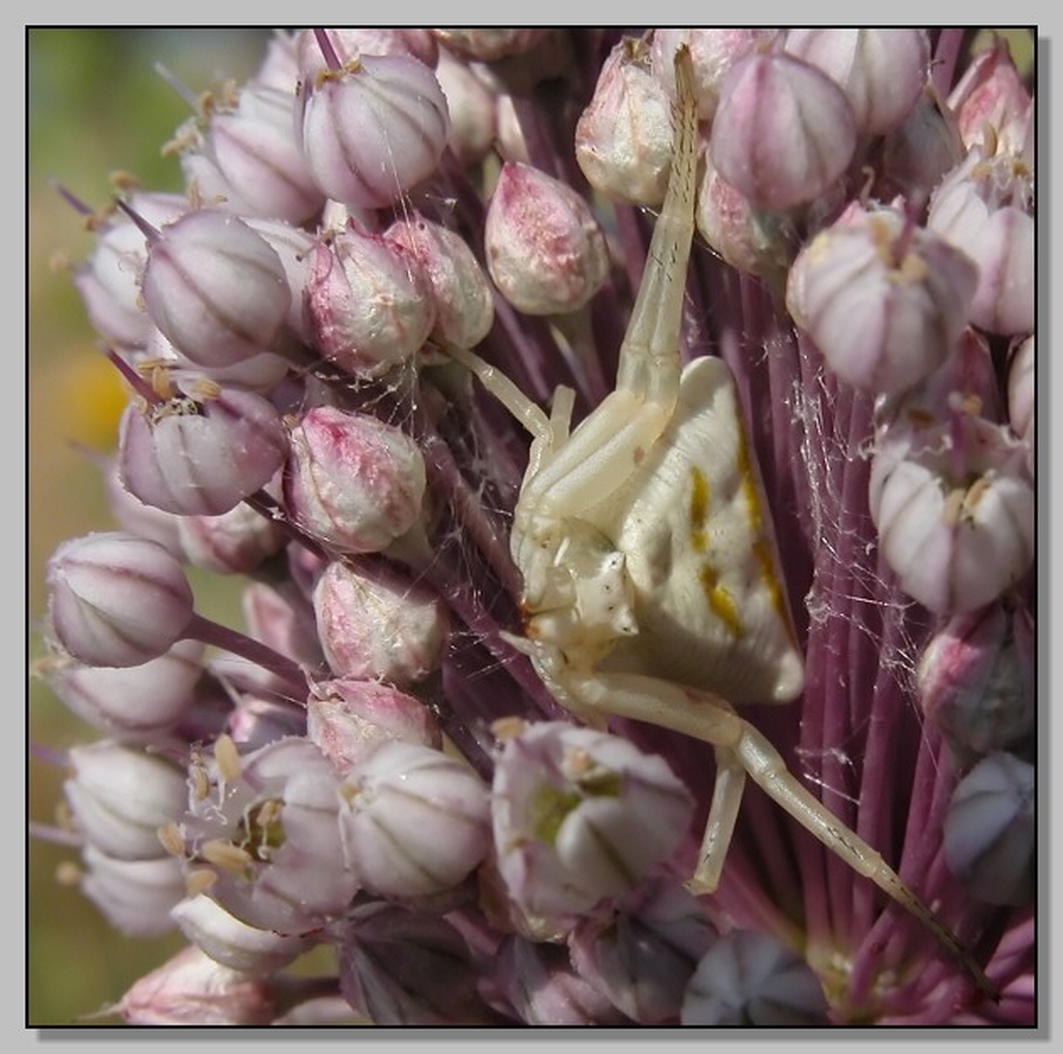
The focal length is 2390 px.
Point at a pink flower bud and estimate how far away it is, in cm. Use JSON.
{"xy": [581, 817], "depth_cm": 5.2}
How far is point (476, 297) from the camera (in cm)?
6.1
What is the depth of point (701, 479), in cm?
5.9
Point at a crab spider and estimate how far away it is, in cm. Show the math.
Pixel: (672, 553)
Opposite edges: (679, 54), (989, 992)
Size in the image = √((989 − 679)² + (992 − 54)²) = 988 px
Real size ≈ 2.4 cm
Distance = focal length × real size / size in the image = 2390 × 2.4 / 988 = 5.8 cm
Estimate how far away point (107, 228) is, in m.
0.072
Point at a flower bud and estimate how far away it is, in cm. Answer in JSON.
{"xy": [269, 835], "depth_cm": 5.7}
